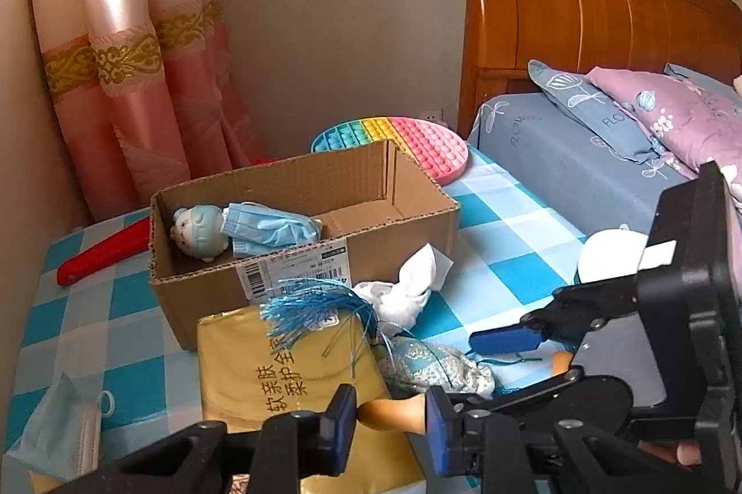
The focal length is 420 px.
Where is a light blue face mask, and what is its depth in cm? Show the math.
Pixel: (259, 229)
Edge pixels: (220, 229), (320, 229)
Apparent span = 320 − 220 = 100 px
Physical span ≈ 8.3 cm
Distance = focal length × physical span / apparent span = 420 × 8.3 / 100 = 34.9 cm
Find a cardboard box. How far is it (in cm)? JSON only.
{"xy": [379, 206], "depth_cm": 41.5}
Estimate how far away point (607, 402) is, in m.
0.148
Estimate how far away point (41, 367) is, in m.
0.266
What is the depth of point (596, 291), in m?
0.222
